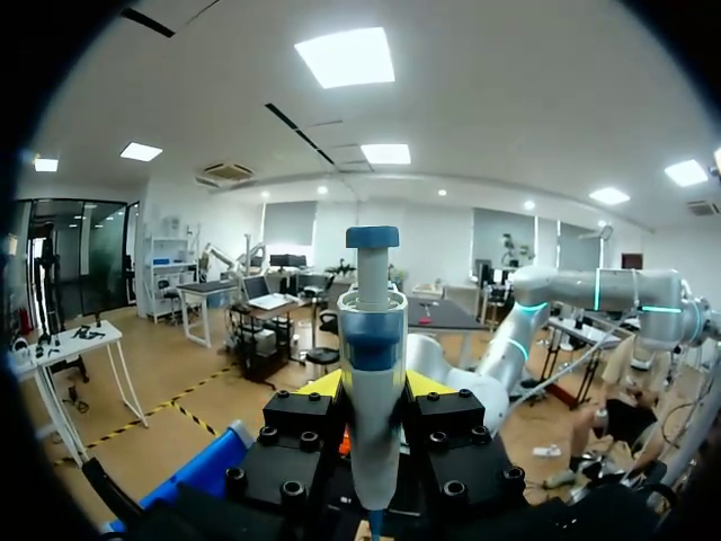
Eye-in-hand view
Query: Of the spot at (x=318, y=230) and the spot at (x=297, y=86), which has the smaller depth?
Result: spot at (x=297, y=86)
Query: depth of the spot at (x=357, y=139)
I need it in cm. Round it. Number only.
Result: 249
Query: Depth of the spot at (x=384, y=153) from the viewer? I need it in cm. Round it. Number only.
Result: 277
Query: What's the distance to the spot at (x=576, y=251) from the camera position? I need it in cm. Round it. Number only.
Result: 430
